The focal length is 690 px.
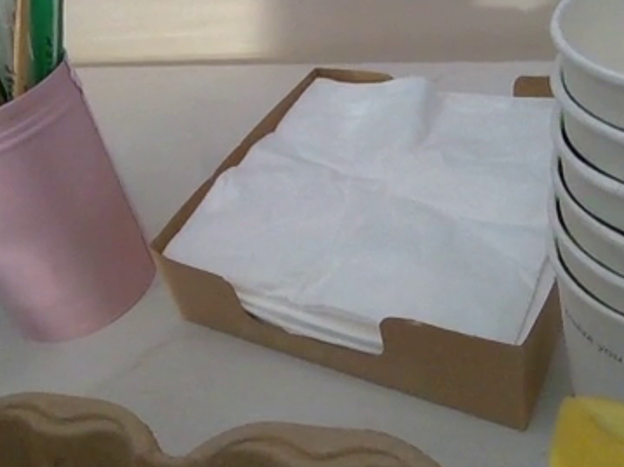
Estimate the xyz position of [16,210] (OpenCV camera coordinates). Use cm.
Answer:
(-15.8, -1.2, 35.5)

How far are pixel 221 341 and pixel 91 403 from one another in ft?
0.403

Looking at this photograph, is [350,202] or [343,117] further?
[343,117]

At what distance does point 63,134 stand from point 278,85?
0.289m

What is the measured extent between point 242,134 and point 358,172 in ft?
0.578

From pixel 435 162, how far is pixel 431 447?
162mm

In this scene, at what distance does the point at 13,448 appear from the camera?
0.927ft

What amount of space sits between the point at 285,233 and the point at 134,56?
1.421ft

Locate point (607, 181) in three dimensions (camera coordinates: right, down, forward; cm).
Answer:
(8.1, -1.5, 19.3)

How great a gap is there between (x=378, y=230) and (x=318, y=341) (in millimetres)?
68

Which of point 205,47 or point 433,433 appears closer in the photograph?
point 433,433

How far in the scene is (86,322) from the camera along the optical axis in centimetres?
41.1

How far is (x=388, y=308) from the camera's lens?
327 millimetres

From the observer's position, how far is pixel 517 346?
11.27 inches

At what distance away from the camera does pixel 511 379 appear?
0.977ft

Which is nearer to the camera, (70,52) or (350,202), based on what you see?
(350,202)

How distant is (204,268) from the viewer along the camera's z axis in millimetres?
368

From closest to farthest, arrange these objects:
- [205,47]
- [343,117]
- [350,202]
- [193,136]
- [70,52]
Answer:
1. [350,202]
2. [343,117]
3. [193,136]
4. [205,47]
5. [70,52]

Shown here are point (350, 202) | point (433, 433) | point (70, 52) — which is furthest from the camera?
point (70, 52)

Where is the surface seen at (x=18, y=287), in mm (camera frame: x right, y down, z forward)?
(-171, 32, 389)

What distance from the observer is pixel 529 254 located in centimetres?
34.5

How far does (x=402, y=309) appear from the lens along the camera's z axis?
1.067ft

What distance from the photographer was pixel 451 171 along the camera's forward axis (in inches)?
15.57
